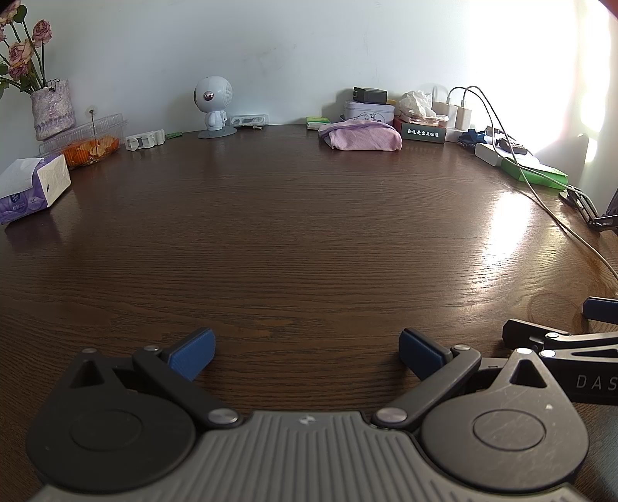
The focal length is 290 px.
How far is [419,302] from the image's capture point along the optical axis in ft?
0.60

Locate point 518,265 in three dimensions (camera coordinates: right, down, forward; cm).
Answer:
(19.4, 0.5, 21.5)

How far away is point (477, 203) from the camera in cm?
31.2

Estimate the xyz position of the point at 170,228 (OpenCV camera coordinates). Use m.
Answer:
(-0.135, -0.031, 0.258)

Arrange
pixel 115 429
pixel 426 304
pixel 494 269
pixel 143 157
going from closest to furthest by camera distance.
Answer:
pixel 115 429, pixel 426 304, pixel 494 269, pixel 143 157

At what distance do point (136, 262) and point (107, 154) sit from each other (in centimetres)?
50.0

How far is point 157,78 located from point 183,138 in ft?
0.67

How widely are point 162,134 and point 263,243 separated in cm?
49.1

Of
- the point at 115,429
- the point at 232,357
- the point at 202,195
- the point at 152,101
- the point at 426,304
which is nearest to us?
the point at 115,429

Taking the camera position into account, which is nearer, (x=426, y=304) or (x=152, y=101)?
(x=426, y=304)

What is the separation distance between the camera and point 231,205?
29.3cm

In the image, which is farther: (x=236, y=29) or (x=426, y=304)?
(x=236, y=29)

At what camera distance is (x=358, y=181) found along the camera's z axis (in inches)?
13.55

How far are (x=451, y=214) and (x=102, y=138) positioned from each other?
741mm

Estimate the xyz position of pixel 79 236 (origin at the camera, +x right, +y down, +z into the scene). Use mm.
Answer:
(-262, -28, 252)

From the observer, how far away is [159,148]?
20.09 inches

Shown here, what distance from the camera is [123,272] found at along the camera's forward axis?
20.4 cm

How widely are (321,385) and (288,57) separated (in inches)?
25.95

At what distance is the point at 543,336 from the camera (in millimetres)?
114

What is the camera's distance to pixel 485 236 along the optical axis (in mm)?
252

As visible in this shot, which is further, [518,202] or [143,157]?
[143,157]

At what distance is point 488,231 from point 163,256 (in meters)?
0.32

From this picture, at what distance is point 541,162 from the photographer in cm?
63.2
